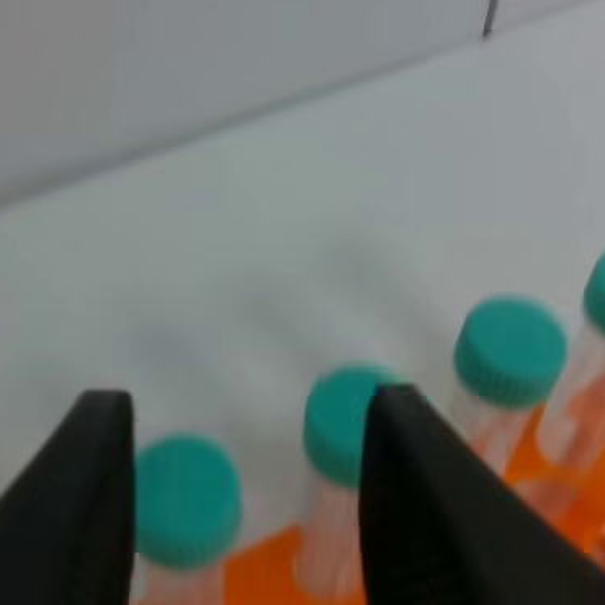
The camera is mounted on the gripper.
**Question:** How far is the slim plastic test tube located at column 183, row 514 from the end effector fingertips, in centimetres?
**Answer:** approximately 6.2 cm

